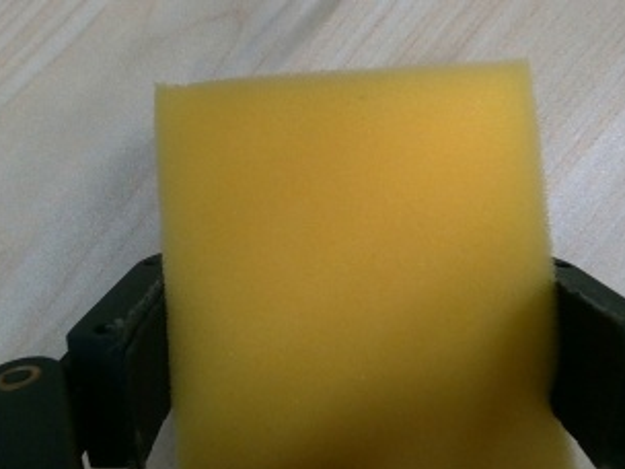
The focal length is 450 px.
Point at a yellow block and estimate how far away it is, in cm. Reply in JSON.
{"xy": [356, 247], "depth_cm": 7.8}
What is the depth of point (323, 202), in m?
0.078
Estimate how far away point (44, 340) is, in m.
0.107
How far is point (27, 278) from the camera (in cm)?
10.7
